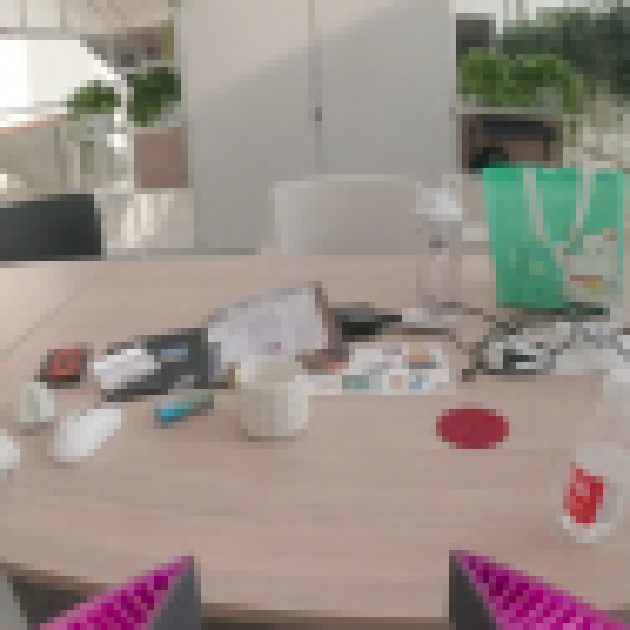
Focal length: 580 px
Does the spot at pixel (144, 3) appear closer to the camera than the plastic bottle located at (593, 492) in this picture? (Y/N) N
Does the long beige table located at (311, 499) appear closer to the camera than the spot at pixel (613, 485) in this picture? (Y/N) N
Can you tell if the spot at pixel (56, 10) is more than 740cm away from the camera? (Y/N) N
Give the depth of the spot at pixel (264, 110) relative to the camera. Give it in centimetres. That's 310.2cm.
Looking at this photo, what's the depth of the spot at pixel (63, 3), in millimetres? 5058mm, roughly.
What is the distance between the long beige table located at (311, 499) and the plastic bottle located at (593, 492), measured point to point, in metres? My estimate is 0.285m.
